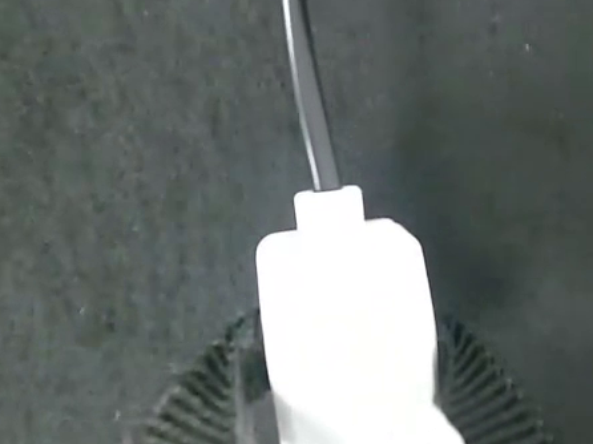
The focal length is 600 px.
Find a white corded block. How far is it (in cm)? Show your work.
Position in the image: (349, 323)
Opposite edges: (267, 361), (435, 327)
Span in the image = √((435 - 267)² + (361 - 327)²) = 171 px
Physical span ≈ 3.0 cm
Depth = focal length × physical span / span in the image = 600 × 3.0 / 171 = 10.5 cm
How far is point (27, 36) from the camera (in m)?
0.133
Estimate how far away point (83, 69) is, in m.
0.135
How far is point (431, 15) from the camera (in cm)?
13.6
